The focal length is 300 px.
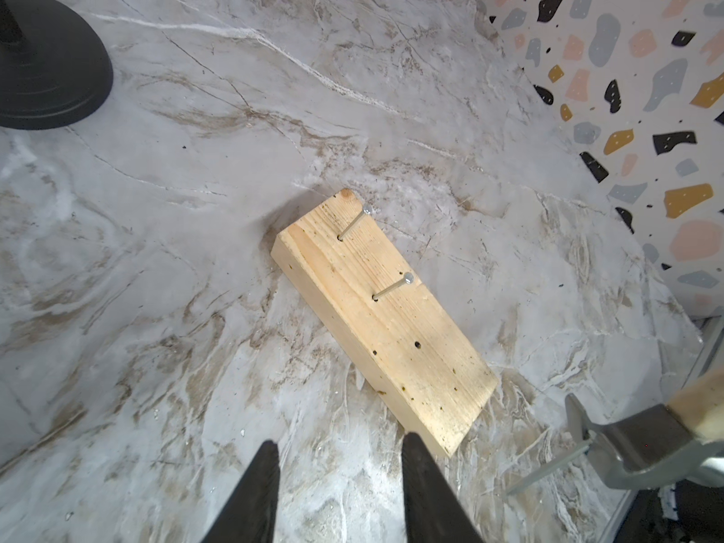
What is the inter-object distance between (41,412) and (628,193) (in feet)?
2.48

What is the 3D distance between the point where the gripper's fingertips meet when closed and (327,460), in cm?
15.3

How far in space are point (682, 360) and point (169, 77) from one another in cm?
68.5

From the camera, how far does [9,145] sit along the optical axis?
0.635ft

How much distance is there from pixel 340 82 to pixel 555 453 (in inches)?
16.67

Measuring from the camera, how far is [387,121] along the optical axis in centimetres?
35.9

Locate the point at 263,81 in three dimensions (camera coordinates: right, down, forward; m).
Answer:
(-0.101, -0.178, 0.303)

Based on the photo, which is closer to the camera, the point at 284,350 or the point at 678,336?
the point at 284,350

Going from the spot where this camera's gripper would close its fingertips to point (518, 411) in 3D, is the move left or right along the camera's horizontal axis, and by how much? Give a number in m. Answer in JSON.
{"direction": "right", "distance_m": 0.160}

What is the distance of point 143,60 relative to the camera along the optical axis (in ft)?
0.84

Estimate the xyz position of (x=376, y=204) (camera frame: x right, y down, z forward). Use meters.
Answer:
(0.013, -0.062, 0.315)

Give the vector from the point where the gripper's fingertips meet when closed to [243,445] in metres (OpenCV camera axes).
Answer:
(-0.073, 0.060, 0.109)

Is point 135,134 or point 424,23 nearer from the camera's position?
point 135,134

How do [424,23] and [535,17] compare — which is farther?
[535,17]

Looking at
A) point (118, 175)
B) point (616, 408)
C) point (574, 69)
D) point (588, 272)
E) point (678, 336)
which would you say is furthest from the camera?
point (574, 69)

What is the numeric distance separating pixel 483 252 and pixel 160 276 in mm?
319

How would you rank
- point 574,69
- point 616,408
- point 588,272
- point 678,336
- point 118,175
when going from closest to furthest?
point 118,175 < point 616,408 < point 588,272 < point 678,336 < point 574,69

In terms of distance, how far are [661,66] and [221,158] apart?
0.59 m

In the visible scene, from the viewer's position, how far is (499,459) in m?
0.28

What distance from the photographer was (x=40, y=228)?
0.19 metres

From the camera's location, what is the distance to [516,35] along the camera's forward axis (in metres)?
0.57

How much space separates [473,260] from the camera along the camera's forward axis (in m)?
0.35

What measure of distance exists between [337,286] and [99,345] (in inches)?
6.48

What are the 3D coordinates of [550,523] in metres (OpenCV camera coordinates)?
(0.169, 0.214, 0.288)

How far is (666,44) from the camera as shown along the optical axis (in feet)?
1.53

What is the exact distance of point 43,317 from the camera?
174mm

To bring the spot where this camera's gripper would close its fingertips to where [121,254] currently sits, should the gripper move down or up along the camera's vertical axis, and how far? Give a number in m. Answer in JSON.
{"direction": "up", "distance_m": 0.065}
